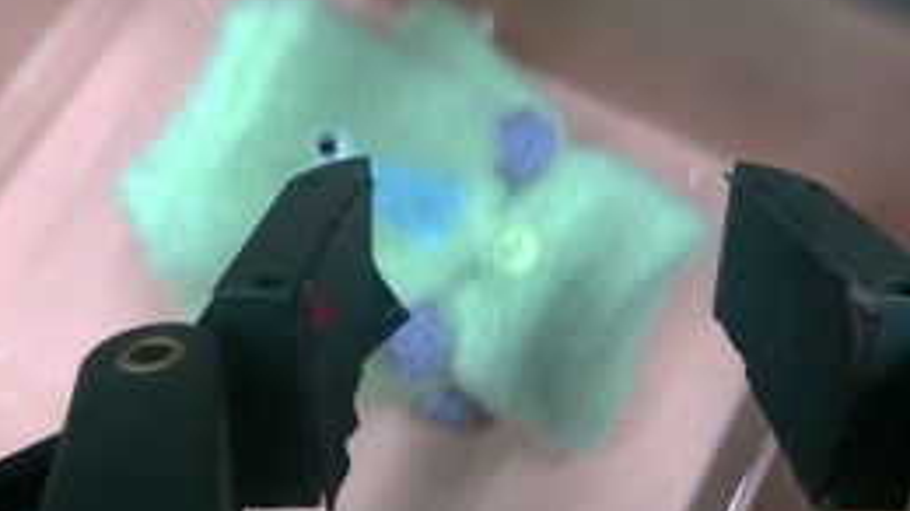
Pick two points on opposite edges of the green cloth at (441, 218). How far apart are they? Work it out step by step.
Physical size ~ 10.9 cm
Edge pixels: (190, 98), (648, 317)
Size in the image = sqrt((648 - 190)**2 + (317 - 98)**2) = 508 px
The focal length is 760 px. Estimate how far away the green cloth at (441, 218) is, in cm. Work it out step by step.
Depth = focal length * physical size / size in the image = 760 * 10.9 / 508 = 16.3 cm
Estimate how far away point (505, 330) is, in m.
0.157
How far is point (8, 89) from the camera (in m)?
0.229
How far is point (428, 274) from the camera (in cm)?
15.8
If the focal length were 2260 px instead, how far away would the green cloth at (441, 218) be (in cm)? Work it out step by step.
Depth = focal length * physical size / size in the image = 2260 * 10.9 / 508 = 48.5 cm
